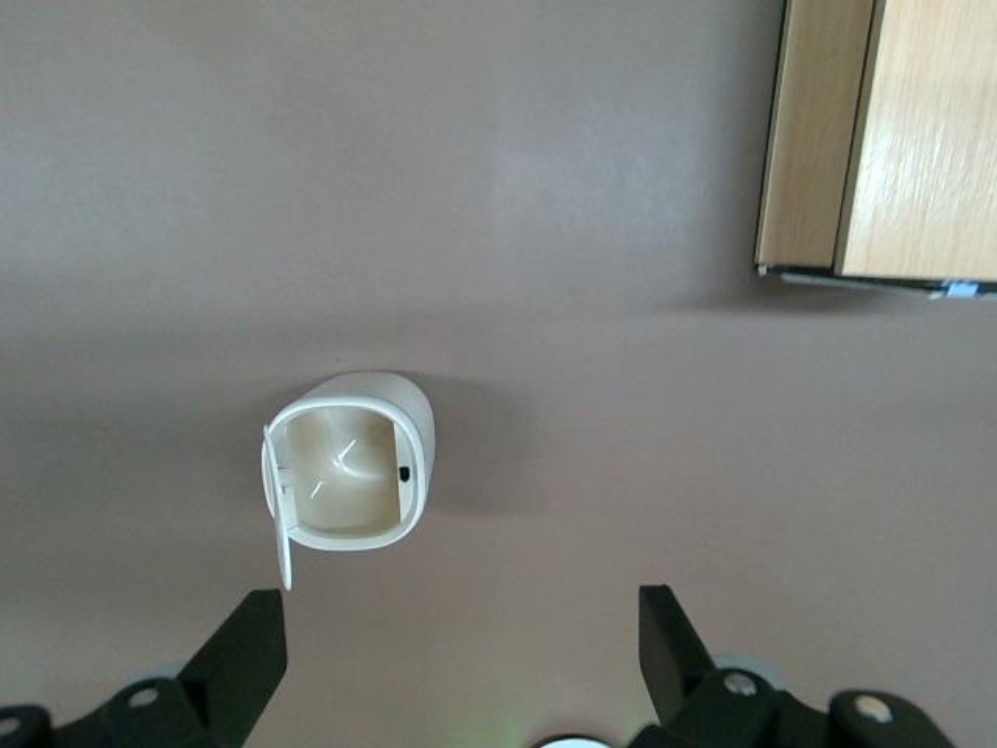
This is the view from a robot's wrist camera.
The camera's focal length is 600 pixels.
Please estimate the fingertips' distance from the lid at (278, 522). [millimetres]
378 mm

